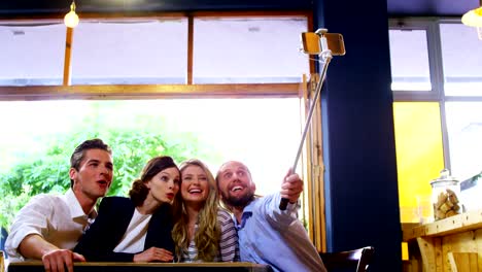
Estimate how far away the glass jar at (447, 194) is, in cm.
357.2
